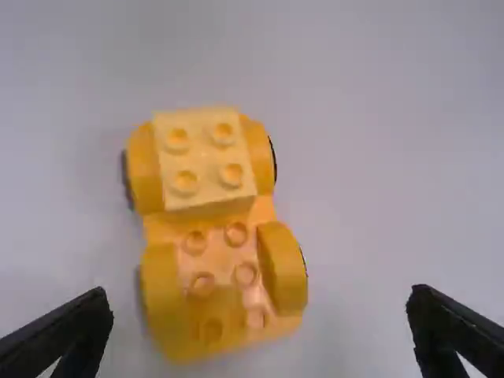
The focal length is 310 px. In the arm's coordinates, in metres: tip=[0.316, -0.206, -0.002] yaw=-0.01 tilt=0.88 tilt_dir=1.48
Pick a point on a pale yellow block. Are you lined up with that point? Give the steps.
Pale yellow block: pixel (206, 162)
Going straight down, the gripper lands at: (256, 306)
Gap right in the image ≈ -0.019 m
Gap up in the image ≈ 0.045 m
Image right, in the arm's axes = (cos(yaw), sin(yaw)) = (cos(-0.01), sin(-0.01)) = (1.000, -0.010)
Image up, in the arm's axes = (-sin(yaw), cos(yaw)) = (0.010, 1.000)
Move = gap right * image right + gap up * image up = -0.019 * (1.000, -0.010) + 0.045 * (0.010, 1.000) = (-0.019, 0.045) m
New position = tip + move = (0.316, -0.206) + (-0.019, 0.045) = (0.297, -0.161) m
Length of the move = sqrt((-0.019)^2 + 0.045^2) = 0.049 m
Lined up (within 0.02 m)? 0.049 >= 0.02, so no
